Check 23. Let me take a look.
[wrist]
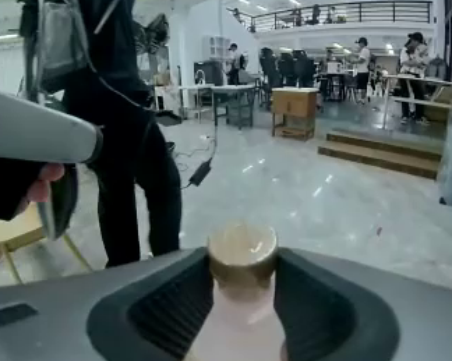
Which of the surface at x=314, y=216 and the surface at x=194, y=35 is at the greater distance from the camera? the surface at x=194, y=35
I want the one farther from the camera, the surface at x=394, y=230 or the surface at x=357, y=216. the surface at x=357, y=216
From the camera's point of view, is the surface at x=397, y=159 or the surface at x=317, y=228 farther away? the surface at x=397, y=159
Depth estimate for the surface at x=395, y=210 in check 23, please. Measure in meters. about 1.34m
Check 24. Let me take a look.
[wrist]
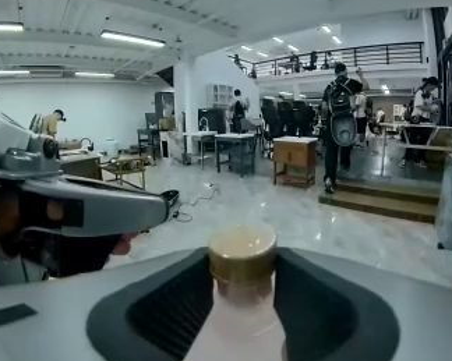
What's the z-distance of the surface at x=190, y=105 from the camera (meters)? about 4.68m
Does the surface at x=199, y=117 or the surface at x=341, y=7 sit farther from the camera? the surface at x=199, y=117
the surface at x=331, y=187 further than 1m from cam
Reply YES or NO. YES
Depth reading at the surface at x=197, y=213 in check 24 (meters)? about 2.50m
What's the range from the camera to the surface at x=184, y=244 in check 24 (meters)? about 1.92m
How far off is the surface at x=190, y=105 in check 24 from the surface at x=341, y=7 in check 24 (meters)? about 3.63m
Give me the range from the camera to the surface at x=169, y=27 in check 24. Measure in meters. about 3.12m
